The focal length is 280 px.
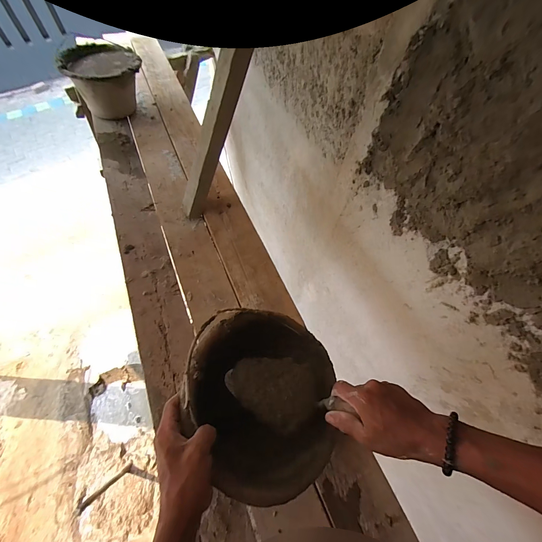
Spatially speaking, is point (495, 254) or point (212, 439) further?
point (495, 254)

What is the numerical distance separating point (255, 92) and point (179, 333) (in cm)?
105.2

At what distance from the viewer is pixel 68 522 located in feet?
6.321

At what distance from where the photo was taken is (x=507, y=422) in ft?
2.101

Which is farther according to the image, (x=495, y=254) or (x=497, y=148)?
(x=495, y=254)

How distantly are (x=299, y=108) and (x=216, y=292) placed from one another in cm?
67.8

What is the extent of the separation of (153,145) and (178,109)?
0.652 feet

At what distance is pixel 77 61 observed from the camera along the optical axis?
944 millimetres

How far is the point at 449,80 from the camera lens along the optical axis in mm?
486

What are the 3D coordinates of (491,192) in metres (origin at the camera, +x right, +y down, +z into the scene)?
(0.384, -0.137, 0.494)

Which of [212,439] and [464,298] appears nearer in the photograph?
[212,439]

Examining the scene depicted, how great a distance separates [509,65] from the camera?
15.87 inches

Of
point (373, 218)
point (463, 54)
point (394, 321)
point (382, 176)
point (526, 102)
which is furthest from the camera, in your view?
point (394, 321)

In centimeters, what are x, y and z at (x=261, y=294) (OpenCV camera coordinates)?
(-2.3, 5.5, 67.5)

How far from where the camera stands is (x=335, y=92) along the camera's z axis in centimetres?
76.7

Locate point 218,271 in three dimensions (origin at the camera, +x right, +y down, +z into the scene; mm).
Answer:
(-136, 2, 727)

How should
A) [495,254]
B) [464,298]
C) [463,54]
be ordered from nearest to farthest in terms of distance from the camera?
[463,54] → [495,254] → [464,298]

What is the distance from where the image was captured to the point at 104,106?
95.0cm

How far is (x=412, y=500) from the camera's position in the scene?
3.944ft

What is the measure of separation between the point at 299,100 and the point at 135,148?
1.885 ft

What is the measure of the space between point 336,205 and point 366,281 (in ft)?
0.902

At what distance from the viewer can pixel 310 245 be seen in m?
1.262

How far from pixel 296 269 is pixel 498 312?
102.9cm
